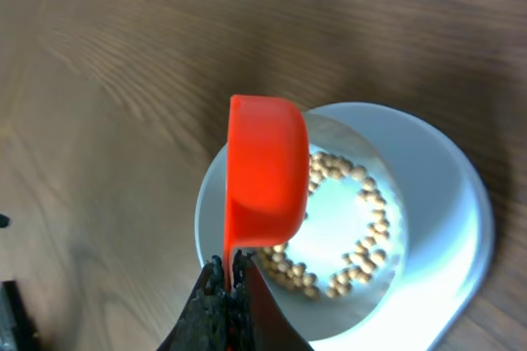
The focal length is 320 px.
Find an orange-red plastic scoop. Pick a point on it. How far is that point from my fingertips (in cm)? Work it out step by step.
Where the fingertips would meet: pixel (219, 290), depth ≈ 9.5 cm
Orange-red plastic scoop: pixel (267, 136), depth ≈ 10.1 cm
Ahead = object depth - fingertip depth = 10.1 - 9.5 = 0.6 cm
Right of the fingertips ≈ 1.5 cm
Down from the fingertips ≈ -4.7 cm
Total distance = sqrt(ahead^2 + right^2 + down^2) = sqrt(0.6^2 + 1.5^2 + (-4.7)^2) = 5.0 cm
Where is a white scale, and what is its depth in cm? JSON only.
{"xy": [436, 178], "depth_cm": 16.6}
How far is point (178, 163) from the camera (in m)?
0.350
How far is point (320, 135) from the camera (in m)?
0.185
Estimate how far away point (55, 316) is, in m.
0.463
